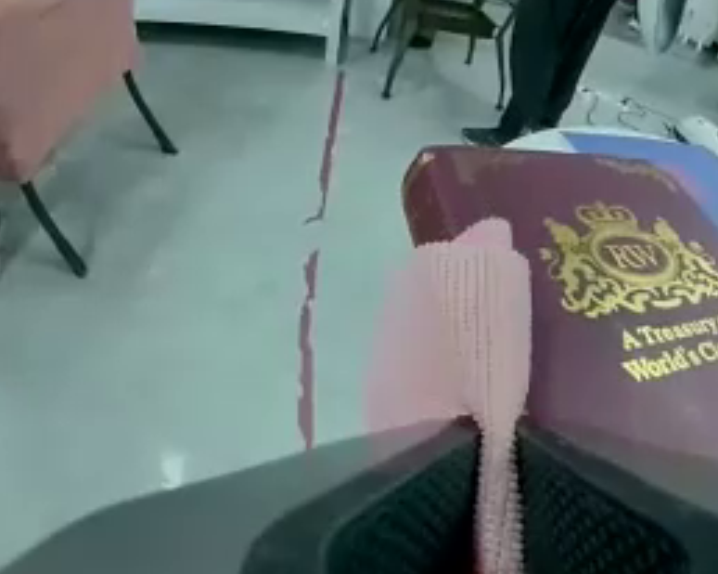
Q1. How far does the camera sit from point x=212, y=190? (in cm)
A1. about 117.7 centimeters

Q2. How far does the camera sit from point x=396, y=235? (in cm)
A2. about 112.3 centimeters

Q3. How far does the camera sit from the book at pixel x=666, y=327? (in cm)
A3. about 13.1 centimeters

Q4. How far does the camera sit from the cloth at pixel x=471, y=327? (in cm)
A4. about 10.7 centimeters

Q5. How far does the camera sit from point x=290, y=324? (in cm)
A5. about 94.4 centimeters

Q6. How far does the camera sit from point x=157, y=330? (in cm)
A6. about 91.2 centimeters

